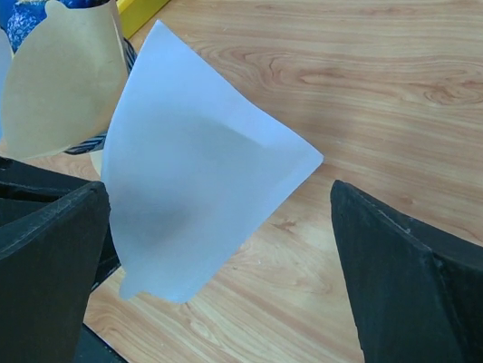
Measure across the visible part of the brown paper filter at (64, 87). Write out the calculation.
Actual span ≈ 10.1 cm
Edges: (64, 6), (64, 149)
Span in the image = 149 - 6 = 143 px
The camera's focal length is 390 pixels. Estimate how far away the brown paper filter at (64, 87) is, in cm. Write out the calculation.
Depth = focal length · actual span / span in the image = 390 · 10.1 / 143 = 27.5 cm
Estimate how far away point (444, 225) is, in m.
0.31
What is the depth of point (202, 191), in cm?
17.5
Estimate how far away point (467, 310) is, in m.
0.07
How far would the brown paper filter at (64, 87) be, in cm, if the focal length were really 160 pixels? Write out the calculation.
Depth = focal length · actual span / span in the image = 160 · 10.1 / 143 = 11.3 cm
